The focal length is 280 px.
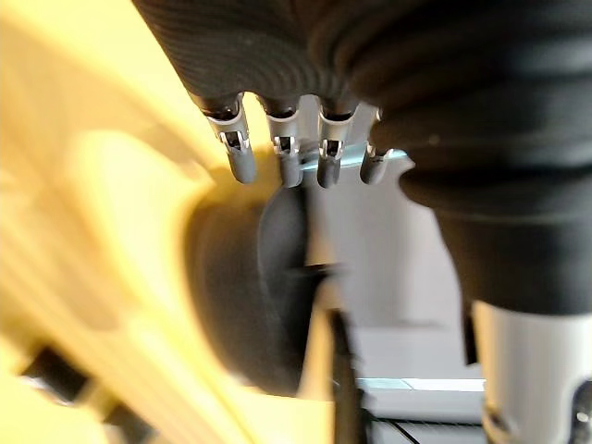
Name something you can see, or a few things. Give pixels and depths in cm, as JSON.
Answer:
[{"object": "housing", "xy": [249, 297], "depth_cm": 19.1}]

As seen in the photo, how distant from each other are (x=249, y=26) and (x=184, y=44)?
20mm

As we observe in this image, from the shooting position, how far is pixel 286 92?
0.303ft

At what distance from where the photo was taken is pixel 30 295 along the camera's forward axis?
148 millimetres

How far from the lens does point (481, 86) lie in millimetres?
46

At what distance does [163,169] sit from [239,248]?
7.3 cm

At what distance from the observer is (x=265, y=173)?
0.826ft

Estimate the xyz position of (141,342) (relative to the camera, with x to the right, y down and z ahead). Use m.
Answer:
(-0.104, 0.071, 0.176)

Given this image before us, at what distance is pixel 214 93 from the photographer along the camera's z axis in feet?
0.32

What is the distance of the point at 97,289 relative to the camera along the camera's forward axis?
0.522 feet

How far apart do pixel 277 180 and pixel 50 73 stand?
15.3cm

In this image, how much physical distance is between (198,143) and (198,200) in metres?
0.04

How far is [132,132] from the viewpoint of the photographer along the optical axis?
17.2cm

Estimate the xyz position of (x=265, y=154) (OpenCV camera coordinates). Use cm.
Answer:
(-4.1, -7.5, 27.3)

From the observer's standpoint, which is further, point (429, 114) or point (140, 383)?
point (140, 383)

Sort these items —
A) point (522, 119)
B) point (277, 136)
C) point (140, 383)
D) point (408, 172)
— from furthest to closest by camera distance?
point (140, 383) → point (277, 136) → point (408, 172) → point (522, 119)

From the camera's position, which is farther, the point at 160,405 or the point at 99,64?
the point at 160,405

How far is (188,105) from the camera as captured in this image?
0.21 meters
